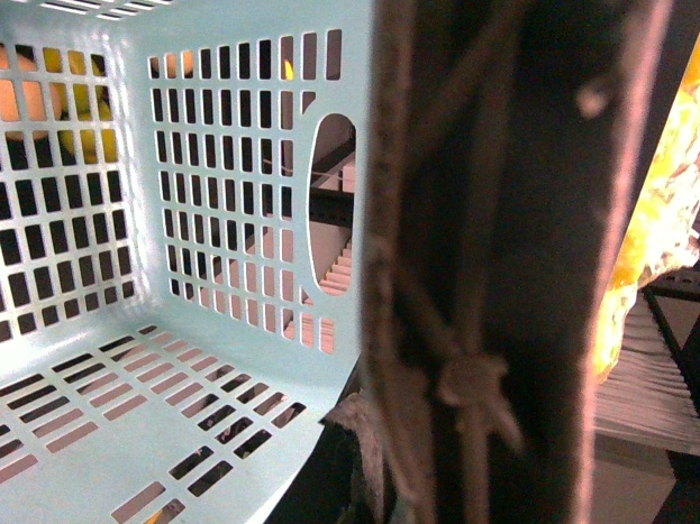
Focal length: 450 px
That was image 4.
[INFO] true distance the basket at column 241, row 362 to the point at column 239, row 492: 11 centimeters
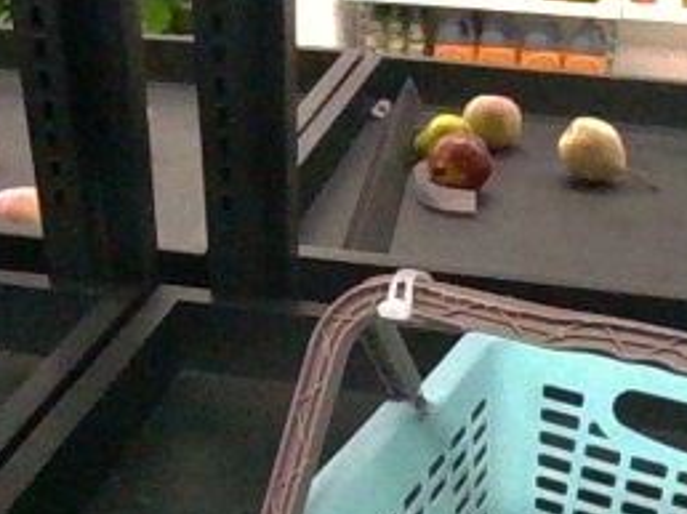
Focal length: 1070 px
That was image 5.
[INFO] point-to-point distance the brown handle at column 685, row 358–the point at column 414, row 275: 11 centimeters
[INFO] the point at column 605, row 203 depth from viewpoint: 132 centimeters
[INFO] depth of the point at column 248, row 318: 93 centimeters
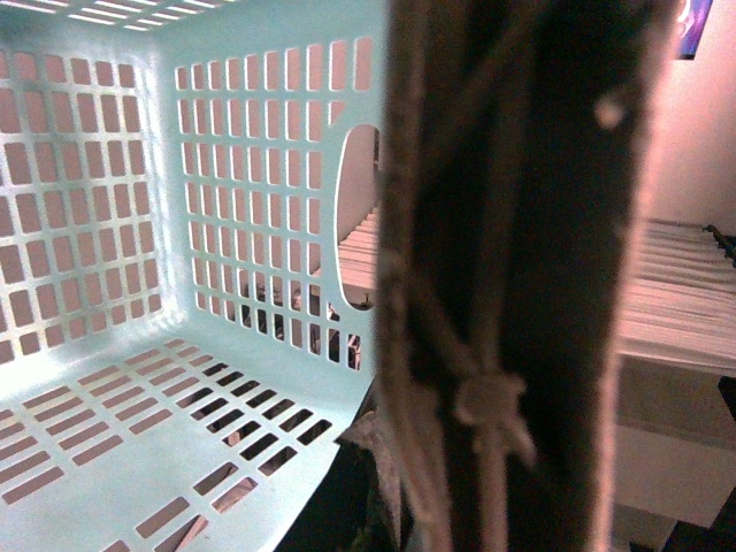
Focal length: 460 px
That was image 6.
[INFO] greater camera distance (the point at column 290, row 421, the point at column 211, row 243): the point at column 211, row 243
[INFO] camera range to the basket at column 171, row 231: 33 centimeters
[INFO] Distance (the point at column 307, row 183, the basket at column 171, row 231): 12 centimeters
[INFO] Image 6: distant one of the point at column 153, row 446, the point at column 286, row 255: the point at column 286, row 255
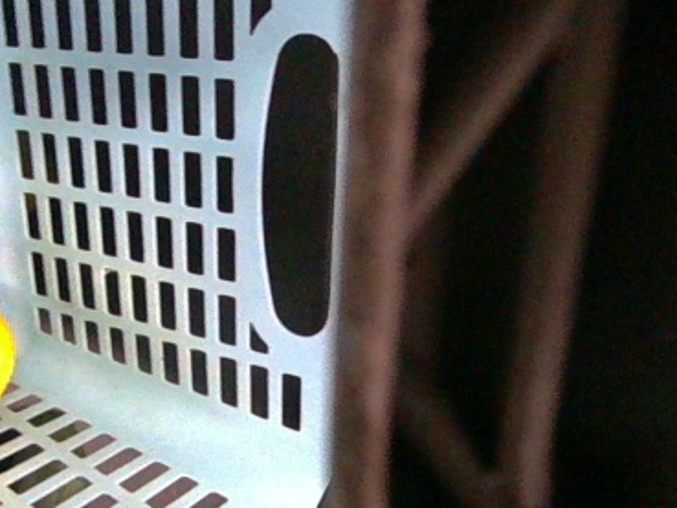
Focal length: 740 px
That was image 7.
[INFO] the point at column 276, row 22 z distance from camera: 23 centimeters
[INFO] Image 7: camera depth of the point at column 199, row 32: 25 centimeters
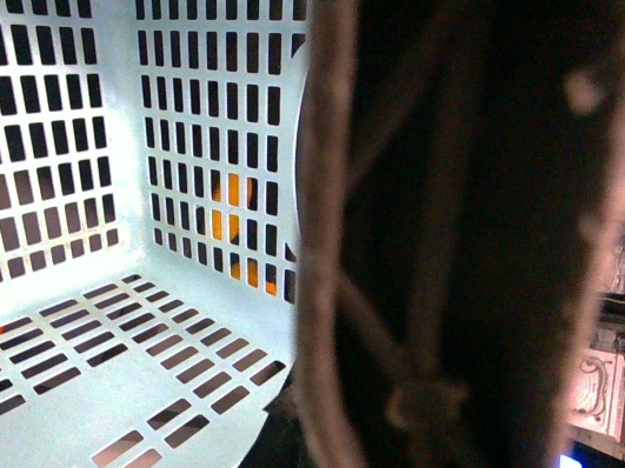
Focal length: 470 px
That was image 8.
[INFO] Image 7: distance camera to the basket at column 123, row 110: 27 centimeters
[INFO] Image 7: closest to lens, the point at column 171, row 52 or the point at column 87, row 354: the point at column 171, row 52
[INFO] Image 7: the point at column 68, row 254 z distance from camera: 30 centimeters
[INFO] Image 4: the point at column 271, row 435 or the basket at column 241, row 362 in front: the point at column 271, row 435
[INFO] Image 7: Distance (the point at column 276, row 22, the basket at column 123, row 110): 7 centimeters
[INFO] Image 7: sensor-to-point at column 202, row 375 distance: 29 centimeters
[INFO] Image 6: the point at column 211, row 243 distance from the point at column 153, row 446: 14 centimeters
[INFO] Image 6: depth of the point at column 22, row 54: 23 centimeters
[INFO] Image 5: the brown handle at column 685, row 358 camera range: 36 centimeters
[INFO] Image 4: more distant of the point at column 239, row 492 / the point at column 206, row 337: the point at column 206, row 337
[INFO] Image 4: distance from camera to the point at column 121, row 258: 34 centimeters
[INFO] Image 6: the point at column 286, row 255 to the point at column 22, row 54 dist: 17 centimeters
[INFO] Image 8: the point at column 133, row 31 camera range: 28 centimeters
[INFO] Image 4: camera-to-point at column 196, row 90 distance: 29 centimeters
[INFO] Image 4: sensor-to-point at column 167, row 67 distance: 30 centimeters
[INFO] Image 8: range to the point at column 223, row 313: 30 centimeters
